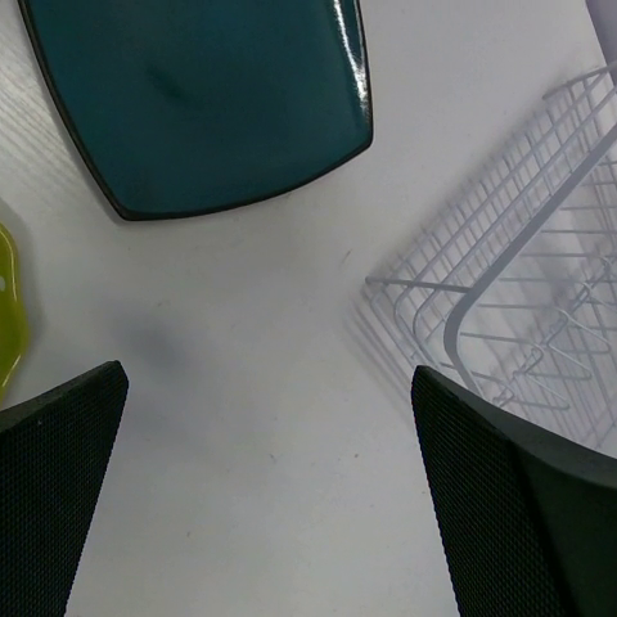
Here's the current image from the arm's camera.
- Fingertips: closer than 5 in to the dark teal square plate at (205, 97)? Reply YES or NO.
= NO
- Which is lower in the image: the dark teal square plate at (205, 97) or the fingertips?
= the fingertips
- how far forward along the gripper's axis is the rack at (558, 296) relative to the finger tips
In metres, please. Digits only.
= 0.241
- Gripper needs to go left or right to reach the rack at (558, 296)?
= right
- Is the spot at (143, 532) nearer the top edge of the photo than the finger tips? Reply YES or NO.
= NO
